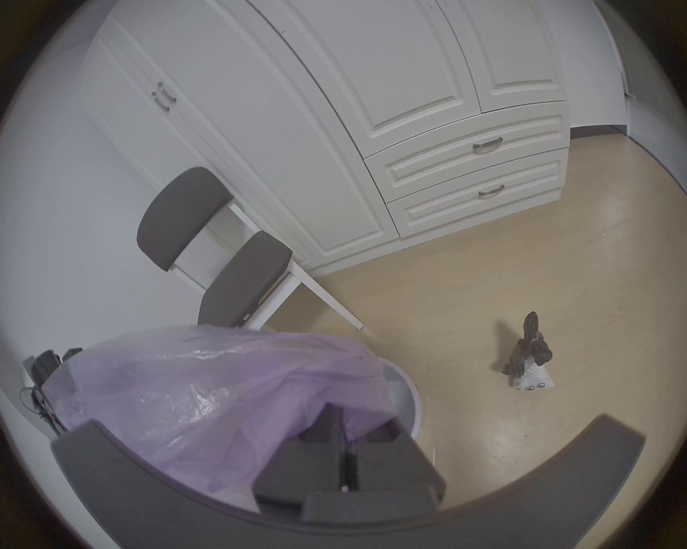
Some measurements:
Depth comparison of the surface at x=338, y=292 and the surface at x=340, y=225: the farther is the surface at x=338, y=292.
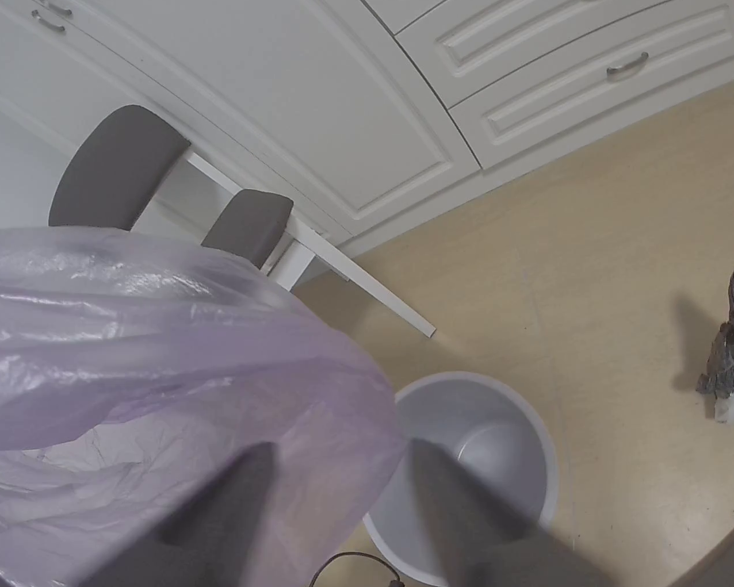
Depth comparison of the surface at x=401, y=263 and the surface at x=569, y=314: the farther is the surface at x=401, y=263.
